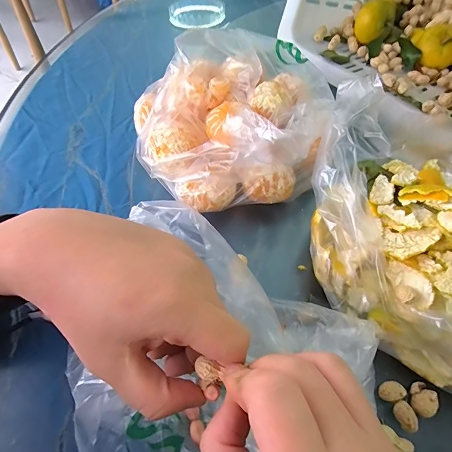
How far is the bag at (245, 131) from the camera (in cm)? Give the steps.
Edges: (134, 107), (331, 107)
True size ≈ 20.4 cm
Apparent size = 331 − 134 = 197 px
Focal length ≈ 330 px
Distance = focal length × true size ÷ apparent size = 330 × 20.4 ÷ 197 = 34.2 cm
